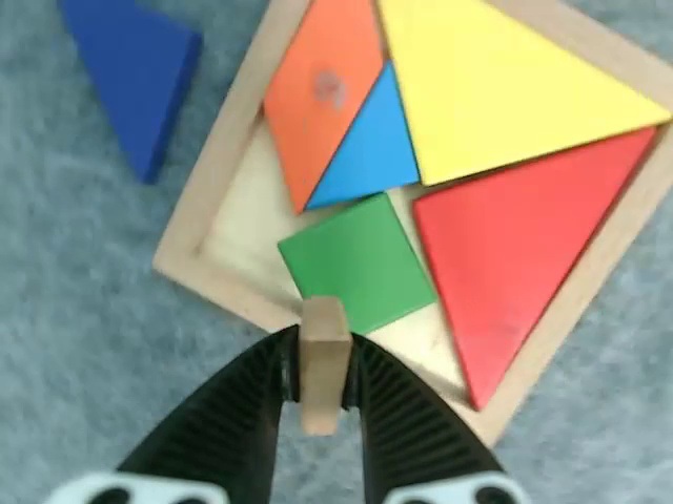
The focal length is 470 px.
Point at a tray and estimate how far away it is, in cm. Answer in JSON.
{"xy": [213, 173], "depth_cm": 14.2}
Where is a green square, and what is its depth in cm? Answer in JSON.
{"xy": [357, 261], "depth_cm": 14.1}
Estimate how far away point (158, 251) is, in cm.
14.8
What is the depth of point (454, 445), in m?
0.084
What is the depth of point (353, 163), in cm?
13.6
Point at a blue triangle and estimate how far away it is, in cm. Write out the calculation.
Position in the image: (133, 74)
Edges: (97, 94), (201, 48)
Span in pixels = sqrt((201 - 97)^2 + (94 - 48)^2) = 114 px
Real span: about 3.3 cm
Depth = focal length * real span / span in pixels = 470 * 3.3 / 114 = 13.6 cm
